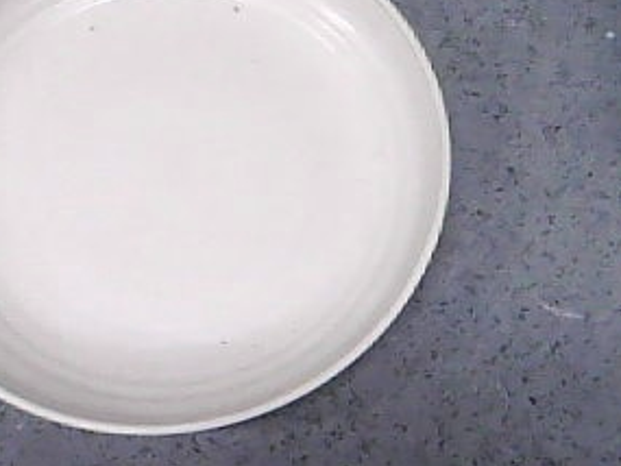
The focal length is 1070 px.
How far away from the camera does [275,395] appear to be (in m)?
0.340

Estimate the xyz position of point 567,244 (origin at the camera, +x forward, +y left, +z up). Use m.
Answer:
(0.385, -0.092, -0.004)

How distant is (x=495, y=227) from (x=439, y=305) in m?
0.037

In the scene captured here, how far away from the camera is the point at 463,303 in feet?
1.233

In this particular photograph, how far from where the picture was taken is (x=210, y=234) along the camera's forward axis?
0.374m

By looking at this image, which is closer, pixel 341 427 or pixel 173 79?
pixel 341 427

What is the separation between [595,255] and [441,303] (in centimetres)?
5.9

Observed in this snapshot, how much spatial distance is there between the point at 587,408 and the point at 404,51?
0.454 ft

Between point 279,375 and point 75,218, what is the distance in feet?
0.303

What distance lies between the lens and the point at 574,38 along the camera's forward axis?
0.417m

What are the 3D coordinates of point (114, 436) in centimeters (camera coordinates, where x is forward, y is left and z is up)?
(35.5, 6.4, -6.7)

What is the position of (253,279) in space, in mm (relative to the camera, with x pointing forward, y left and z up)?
(369, 19, -16)

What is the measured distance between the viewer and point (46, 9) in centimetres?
39.7

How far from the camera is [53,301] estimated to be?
0.364 meters

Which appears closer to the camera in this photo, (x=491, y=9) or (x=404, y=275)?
(x=404, y=275)

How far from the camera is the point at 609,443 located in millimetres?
360

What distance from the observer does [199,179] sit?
1.252ft

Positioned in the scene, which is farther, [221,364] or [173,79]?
[173,79]

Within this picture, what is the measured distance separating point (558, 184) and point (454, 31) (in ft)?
0.239

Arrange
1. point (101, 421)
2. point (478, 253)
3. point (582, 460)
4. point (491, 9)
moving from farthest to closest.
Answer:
1. point (491, 9)
2. point (478, 253)
3. point (582, 460)
4. point (101, 421)

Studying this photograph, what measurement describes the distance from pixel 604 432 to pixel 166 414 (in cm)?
14.5

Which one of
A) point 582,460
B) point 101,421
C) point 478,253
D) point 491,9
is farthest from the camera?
point 491,9

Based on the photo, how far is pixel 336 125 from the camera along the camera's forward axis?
38.9cm
